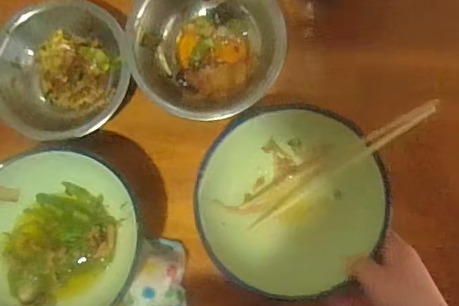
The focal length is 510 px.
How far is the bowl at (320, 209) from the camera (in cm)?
48.1
